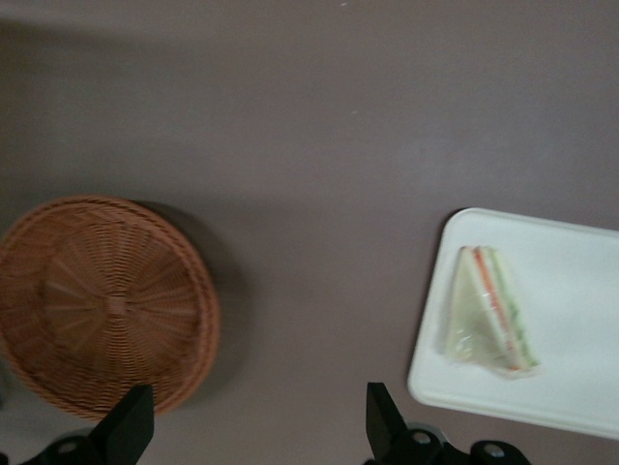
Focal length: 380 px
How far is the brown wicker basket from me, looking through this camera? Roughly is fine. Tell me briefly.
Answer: 50 centimetres, roughly.
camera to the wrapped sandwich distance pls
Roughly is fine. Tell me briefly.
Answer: Looks like 48 centimetres.
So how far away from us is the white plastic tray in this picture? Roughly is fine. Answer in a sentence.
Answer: The white plastic tray sits about 47 centimetres away.
